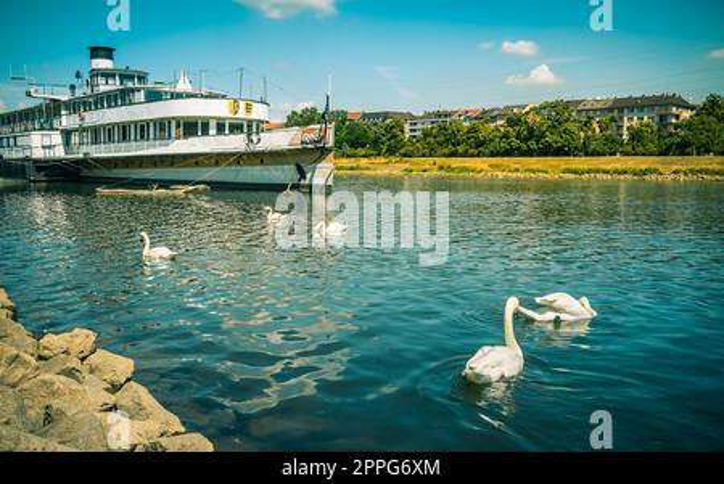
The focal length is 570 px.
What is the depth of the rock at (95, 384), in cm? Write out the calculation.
Endpoints: (83, 377), (111, 391)
Real span: about 39.2 cm
Span in the image = sqrt((111 - 83)^2 + (391 - 377)^2) = 31 px
Distance = focal length * real span / span in the image = 570 * 39.2 / 31 = 720.8 cm
